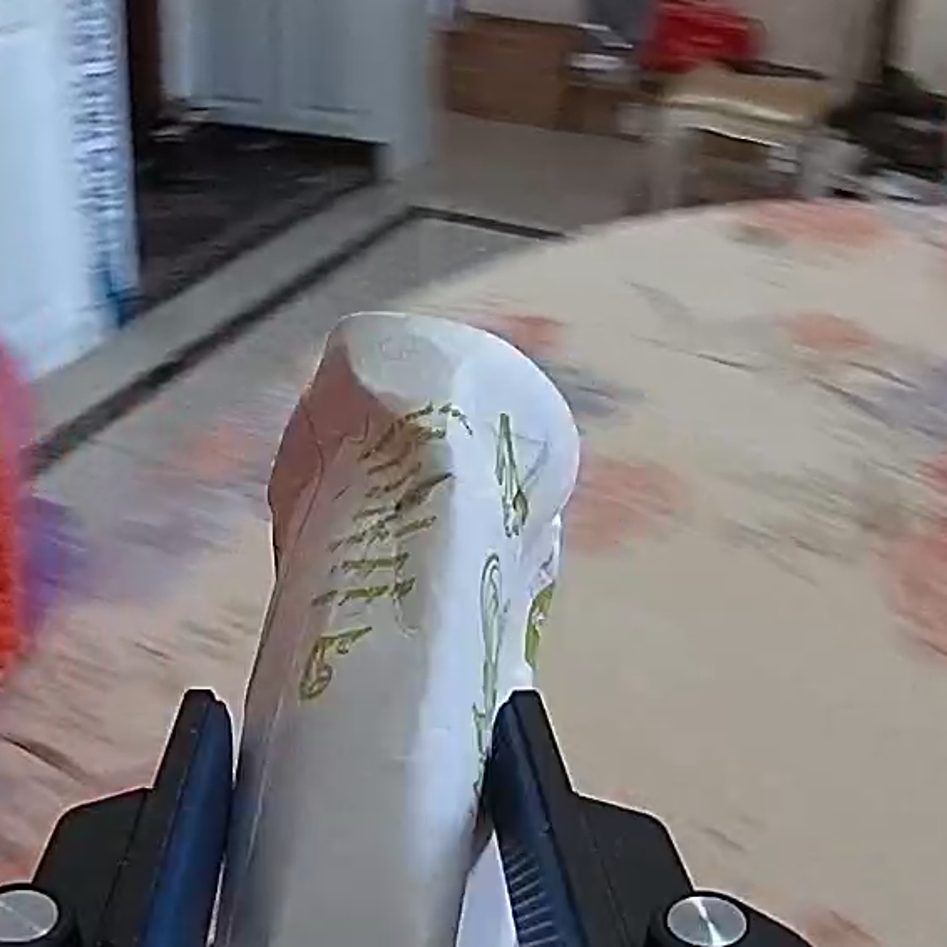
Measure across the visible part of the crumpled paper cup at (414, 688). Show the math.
Real span ≈ 2.8 cm
Edge pixels: (253, 671), (505, 699)
Span in pixels = sqrt((505 - 253)^2 + (699 - 671)^2) = 254 px
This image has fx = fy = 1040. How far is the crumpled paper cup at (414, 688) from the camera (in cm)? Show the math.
Depth = focal length * real span / span in pixels = 1040 * 2.8 / 254 = 11.5 cm
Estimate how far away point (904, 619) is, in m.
0.315
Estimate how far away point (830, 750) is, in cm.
26.7
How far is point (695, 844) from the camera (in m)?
0.241
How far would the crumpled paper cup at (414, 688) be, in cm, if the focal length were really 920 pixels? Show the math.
Depth = focal length * real span / span in pixels = 920 * 2.8 / 254 = 10.1 cm
